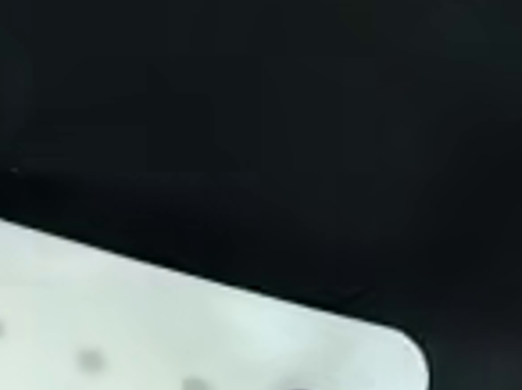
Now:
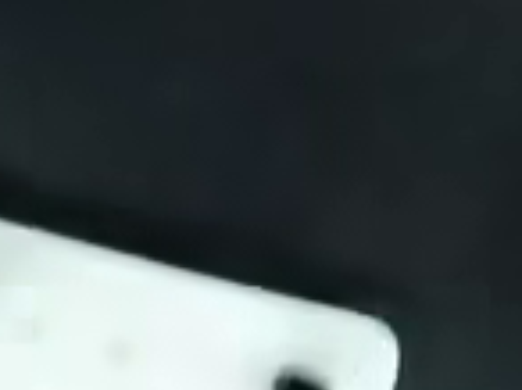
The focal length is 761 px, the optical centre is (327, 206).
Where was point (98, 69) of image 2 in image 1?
[79, 42]
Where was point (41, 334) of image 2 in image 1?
[5, 336]
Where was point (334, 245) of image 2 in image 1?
[341, 242]
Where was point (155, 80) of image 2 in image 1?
[142, 55]
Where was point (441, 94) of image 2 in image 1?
[464, 75]
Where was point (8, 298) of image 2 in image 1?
out of view
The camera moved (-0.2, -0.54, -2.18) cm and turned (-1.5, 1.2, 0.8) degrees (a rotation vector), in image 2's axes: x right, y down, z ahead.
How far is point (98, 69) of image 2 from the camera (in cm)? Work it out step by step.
In image 1: (79, 42)
Lens distortion: too large to triangulate
Depth by eye ≈ 17.1 cm
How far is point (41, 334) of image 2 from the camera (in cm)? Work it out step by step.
In image 1: (5, 336)
Lens distortion: too large to triangulate
Depth by eye ≈ 15.6 cm
